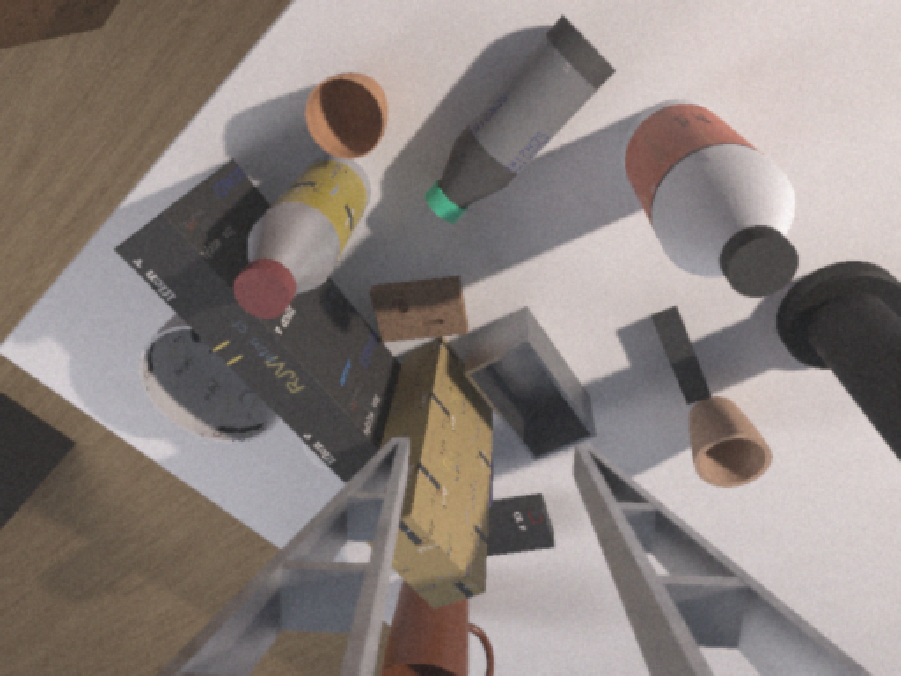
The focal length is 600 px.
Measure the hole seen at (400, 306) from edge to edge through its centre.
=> roughly 1.4 centimetres
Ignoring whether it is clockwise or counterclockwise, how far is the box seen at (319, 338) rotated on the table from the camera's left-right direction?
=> roughly 57 deg
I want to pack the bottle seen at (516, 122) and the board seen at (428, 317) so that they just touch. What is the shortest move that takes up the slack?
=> roughly 5.7 centimetres
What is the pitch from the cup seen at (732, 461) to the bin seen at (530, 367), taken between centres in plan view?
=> roughly 17.3 centimetres
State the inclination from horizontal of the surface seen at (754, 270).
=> roughly 0 deg
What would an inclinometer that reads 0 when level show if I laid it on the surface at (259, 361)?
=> roughly 0 deg
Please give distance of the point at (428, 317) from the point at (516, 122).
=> roughly 18.1 centimetres
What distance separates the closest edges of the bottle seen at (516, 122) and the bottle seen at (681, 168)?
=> roughly 3.9 centimetres
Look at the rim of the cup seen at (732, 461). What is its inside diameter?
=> roughly 5.1 centimetres
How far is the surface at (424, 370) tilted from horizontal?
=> roughly 90 deg
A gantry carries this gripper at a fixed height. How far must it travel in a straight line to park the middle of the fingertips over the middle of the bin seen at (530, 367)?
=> roughly 22.1 centimetres
